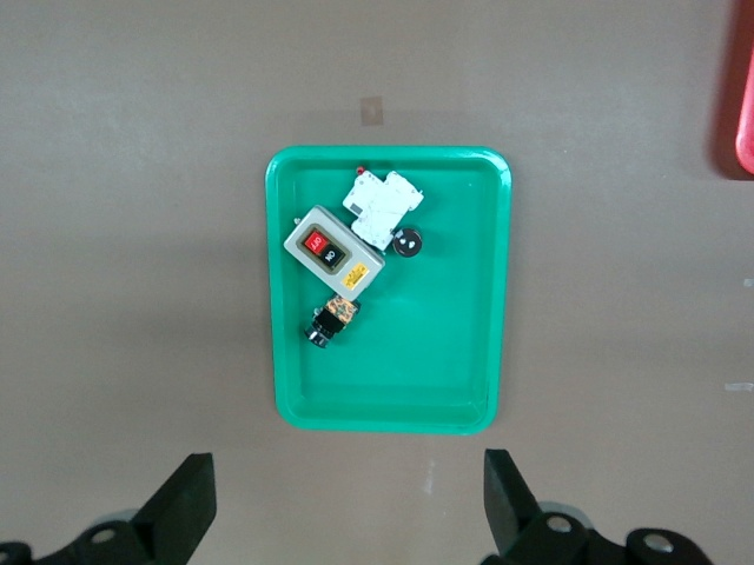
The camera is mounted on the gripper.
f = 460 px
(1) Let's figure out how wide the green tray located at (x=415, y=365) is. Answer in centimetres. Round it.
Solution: 26 centimetres
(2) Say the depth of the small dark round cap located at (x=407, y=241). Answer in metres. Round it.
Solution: 0.48 metres
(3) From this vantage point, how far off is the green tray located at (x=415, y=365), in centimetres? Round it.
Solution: 56 centimetres
